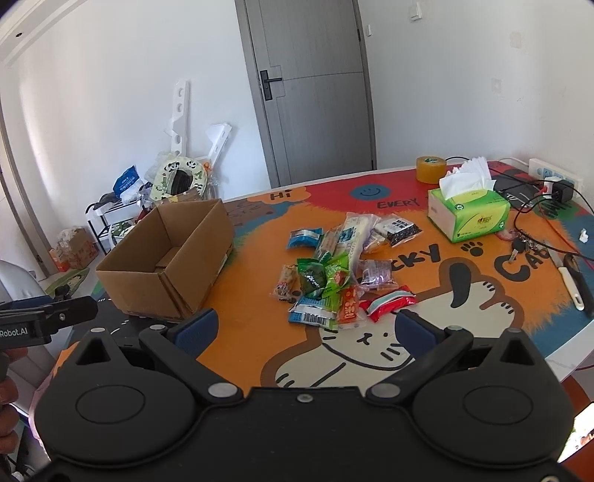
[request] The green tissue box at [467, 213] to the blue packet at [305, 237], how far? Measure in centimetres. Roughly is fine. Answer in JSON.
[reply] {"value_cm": 27}
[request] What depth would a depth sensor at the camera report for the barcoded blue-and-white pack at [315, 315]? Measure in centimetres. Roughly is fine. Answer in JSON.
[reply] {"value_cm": 33}
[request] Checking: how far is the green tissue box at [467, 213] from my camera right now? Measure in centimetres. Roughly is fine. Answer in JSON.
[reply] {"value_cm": 39}
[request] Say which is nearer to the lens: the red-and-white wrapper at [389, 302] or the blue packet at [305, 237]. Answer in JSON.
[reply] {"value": "red-and-white wrapper"}
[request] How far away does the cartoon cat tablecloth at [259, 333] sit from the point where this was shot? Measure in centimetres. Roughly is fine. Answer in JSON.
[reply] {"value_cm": 34}
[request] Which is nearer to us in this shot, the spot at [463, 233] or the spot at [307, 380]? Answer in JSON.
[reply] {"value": "spot at [307, 380]"}
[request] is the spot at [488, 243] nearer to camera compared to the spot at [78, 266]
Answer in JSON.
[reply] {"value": true}
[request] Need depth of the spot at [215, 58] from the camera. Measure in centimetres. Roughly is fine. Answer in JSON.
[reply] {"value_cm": 157}
